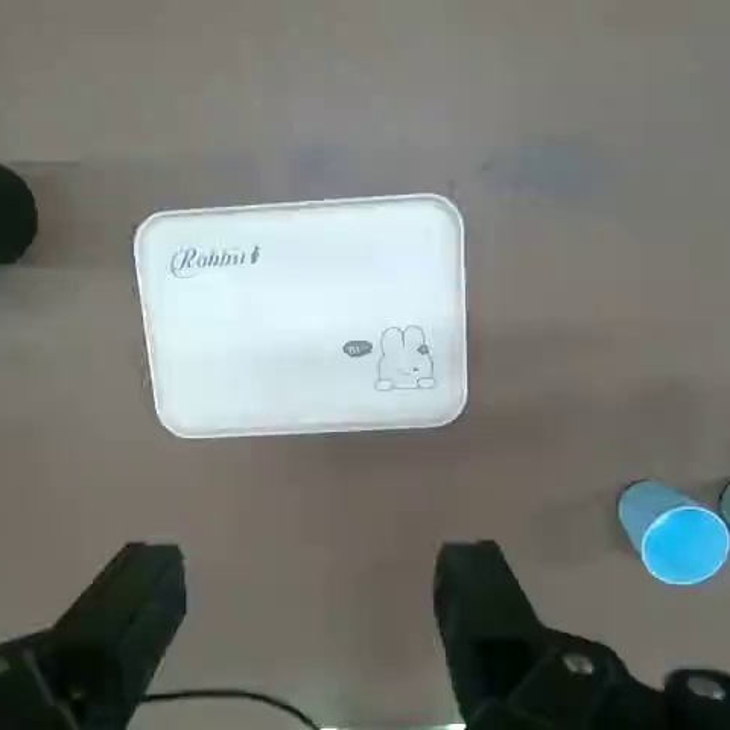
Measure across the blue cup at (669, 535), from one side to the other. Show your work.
Actual size ≈ 7.2 cm
Edges: (650, 569), (690, 499)
Size in the image = √((690 - 650)² + (569 - 499)²) = 81 px
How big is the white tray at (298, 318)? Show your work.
Actual size ≈ 30.9 cm
Edges: (145, 328), (464, 308)
Size in the image = √((464 - 145)² + (328 - 308)²) = 320 px
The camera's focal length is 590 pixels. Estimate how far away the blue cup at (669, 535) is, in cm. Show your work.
Depth = focal length · actual size / size in the image = 590 · 7.2 / 81 = 52.4 cm
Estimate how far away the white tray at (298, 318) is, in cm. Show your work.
Depth = focal length · actual size / size in the image = 590 · 30.9 / 320 = 57.0 cm
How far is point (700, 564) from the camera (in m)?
0.53
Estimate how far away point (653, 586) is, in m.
0.62
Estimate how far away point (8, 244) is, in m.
0.53
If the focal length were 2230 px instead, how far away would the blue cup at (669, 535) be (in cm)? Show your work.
Depth = focal length · actual size / size in the image = 2230 · 7.2 / 81 = 198.2 cm
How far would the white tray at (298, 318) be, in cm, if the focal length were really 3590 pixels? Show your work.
Depth = focal length · actual size / size in the image = 3590 · 30.9 / 320 = 346.7 cm
